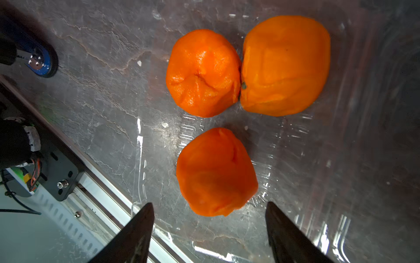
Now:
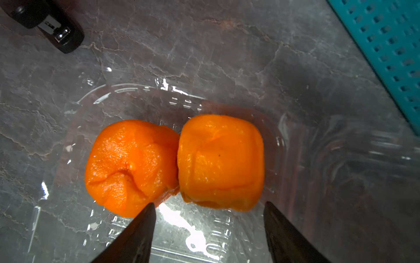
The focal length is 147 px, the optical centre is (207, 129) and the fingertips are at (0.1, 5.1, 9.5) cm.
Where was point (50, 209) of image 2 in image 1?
[132, 112]
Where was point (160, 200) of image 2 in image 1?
[227, 98]
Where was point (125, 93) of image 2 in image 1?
[183, 5]
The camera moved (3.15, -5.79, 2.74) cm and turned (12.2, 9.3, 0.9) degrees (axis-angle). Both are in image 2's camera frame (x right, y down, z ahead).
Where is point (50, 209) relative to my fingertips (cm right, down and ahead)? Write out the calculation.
In image 1: (132, 112)
Lens distortion: small, but non-square pixels can throw off triangulation
Depth: about 15.6 cm
Right of the camera: about -16.7 cm
Down from the camera: about 8.0 cm
Offset = (right, down, depth) - fingertips = (-16.7, 8.0, 15.6) - (0.1, 5.1, 9.5) = (-16.8, 2.9, 6.1) cm
Between the fingers? no
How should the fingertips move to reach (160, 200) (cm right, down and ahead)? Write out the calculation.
In image 1: (227, 98)
Lens distortion: small, but non-square pixels can throw off triangulation
Depth: about 11.0 cm
Right of the camera: about -3.5 cm
Down from the camera: about 4.9 cm
Offset = (right, down, depth) - fingertips = (-3.5, 4.9, 11.0) - (0.1, 5.1, 9.5) = (-3.6, -0.2, 1.5) cm
Between the fingers? maybe
